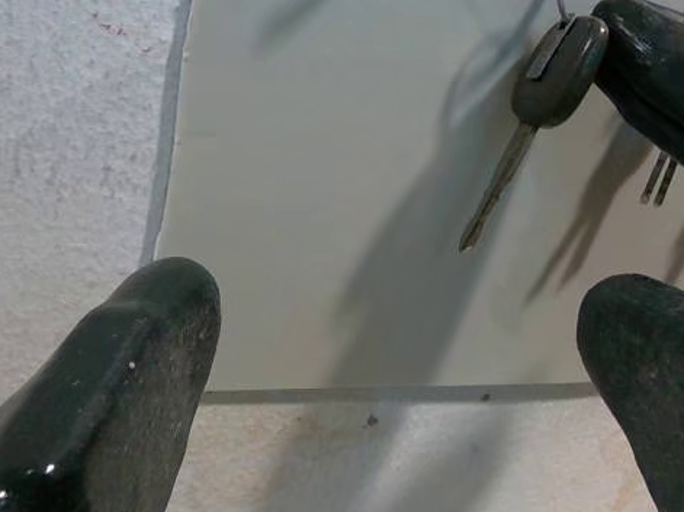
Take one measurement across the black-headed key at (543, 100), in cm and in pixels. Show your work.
Actual span ≈ 8.4 cm
Opposite edges: (460, 245), (591, 17)
Span in the image = √((591 - 460)² + (245 - 17)²) = 263 px
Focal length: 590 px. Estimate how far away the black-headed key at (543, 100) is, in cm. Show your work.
Distance from the camera = focal length × actual span / span in the image = 590 × 8.4 / 263 = 18.8 cm
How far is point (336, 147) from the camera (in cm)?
18.1
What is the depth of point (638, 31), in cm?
16.7
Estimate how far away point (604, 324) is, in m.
0.096
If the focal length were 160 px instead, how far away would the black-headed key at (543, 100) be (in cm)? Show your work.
Distance from the camera = focal length × actual span / span in the image = 160 × 8.4 / 263 = 5.1 cm
